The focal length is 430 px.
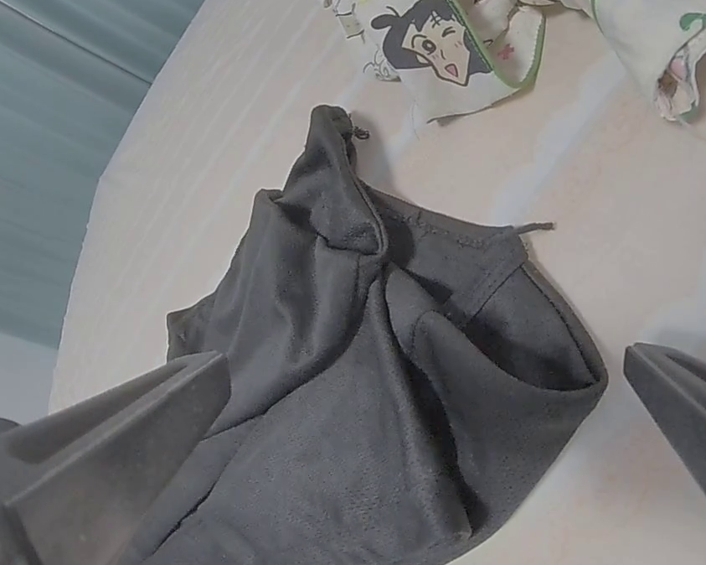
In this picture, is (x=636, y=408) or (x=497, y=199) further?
(x=497, y=199)

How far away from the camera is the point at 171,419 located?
3.42 inches

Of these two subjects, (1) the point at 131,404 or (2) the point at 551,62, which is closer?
(1) the point at 131,404

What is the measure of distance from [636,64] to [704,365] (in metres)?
0.082

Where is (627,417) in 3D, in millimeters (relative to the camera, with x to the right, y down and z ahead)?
(71, 40, 106)

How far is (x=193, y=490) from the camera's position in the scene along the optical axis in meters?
0.246

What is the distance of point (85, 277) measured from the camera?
917 mm

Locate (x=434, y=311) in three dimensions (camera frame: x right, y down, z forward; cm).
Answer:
(2.7, 1.0, 14.6)

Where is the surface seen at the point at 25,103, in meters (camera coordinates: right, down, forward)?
(-1.275, -0.572, 1.369)

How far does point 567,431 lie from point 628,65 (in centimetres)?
10.6

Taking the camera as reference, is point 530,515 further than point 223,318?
No

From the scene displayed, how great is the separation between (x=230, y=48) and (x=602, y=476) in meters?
0.628

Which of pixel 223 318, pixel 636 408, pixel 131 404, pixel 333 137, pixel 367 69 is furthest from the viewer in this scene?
pixel 223 318

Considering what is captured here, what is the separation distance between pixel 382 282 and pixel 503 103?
3.53 inches

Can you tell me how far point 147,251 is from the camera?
526 millimetres

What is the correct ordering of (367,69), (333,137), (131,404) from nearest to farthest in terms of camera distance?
(131,404) < (333,137) < (367,69)

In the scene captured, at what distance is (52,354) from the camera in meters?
2.292

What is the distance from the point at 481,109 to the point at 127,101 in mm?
1707

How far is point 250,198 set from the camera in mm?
328

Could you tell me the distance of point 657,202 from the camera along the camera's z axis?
10.8 centimetres

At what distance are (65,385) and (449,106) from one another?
2.892 ft

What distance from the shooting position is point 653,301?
0.106 m

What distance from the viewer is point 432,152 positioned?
189 mm
